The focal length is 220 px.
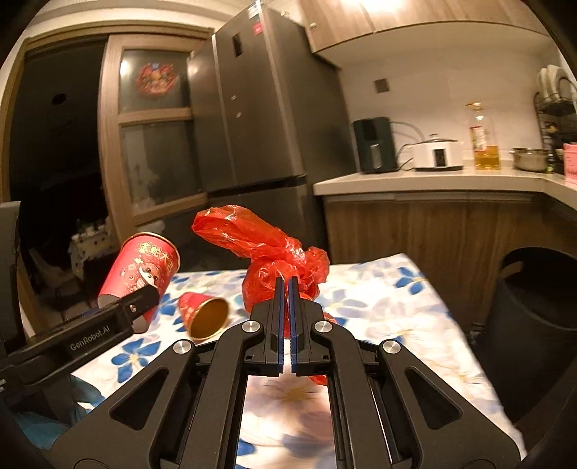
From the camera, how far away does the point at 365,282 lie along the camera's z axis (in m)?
0.42

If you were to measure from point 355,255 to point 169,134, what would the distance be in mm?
1300

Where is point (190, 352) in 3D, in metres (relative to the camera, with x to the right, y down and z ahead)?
(-0.035, 0.045, 0.066)

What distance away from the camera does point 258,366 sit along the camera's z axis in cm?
7.0

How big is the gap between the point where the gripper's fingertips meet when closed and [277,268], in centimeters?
1.8

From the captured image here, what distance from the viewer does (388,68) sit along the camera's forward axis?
3.173 feet

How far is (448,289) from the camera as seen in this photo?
27.01 inches

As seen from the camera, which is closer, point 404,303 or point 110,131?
point 404,303

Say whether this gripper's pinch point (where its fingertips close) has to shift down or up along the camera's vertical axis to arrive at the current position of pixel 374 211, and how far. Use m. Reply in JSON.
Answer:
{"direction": "up", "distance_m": 0.109}

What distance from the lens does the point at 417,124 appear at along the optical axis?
1002 mm

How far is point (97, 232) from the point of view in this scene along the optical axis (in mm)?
1629

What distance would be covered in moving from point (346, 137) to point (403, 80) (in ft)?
1.78

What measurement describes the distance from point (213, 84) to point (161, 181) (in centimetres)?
65.6

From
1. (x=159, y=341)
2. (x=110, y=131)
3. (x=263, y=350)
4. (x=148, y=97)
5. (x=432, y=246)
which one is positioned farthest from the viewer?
(x=148, y=97)

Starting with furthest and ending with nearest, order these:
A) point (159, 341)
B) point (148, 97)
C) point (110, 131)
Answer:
point (148, 97)
point (110, 131)
point (159, 341)

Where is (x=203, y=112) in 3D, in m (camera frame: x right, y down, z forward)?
(-0.485, -0.691, 1.092)

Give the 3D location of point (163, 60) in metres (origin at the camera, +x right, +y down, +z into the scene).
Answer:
(-0.841, -1.161, 0.986)

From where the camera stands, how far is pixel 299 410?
6.53 inches

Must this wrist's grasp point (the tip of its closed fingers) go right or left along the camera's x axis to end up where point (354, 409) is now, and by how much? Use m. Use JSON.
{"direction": "right", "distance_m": 0.018}

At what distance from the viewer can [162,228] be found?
3.855 feet

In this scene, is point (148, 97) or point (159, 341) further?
point (148, 97)

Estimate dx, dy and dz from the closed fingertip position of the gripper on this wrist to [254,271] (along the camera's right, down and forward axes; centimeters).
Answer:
(-2.3, -0.8, 2.0)

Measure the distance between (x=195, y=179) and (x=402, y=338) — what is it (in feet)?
4.73

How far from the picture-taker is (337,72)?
1.16m

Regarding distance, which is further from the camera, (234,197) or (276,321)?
(234,197)

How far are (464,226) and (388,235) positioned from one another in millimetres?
318

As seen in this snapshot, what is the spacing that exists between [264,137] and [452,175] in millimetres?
753
